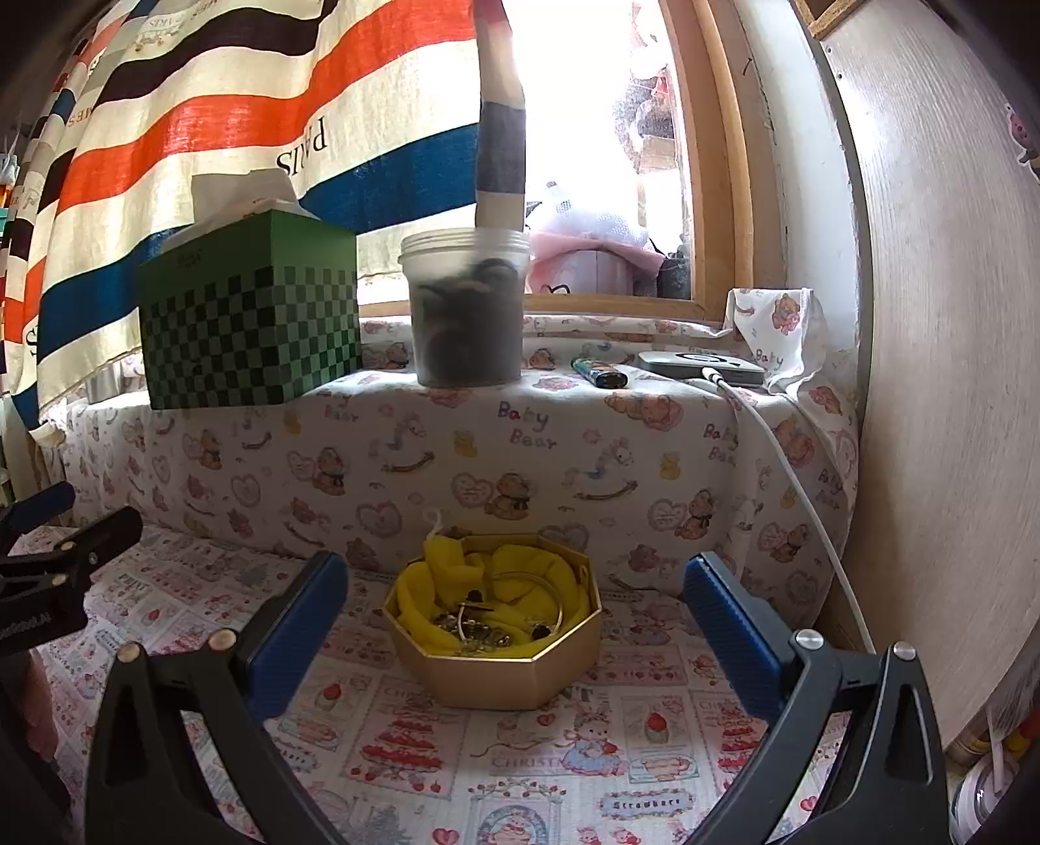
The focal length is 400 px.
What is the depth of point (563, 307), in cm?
36.9
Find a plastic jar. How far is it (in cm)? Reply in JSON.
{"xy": [463, 277], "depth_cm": 23.5}
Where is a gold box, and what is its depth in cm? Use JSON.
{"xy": [460, 682], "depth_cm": 16.2}
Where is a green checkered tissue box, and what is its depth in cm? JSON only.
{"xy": [247, 312], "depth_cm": 20.9}
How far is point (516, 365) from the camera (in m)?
0.275
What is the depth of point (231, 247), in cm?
19.3
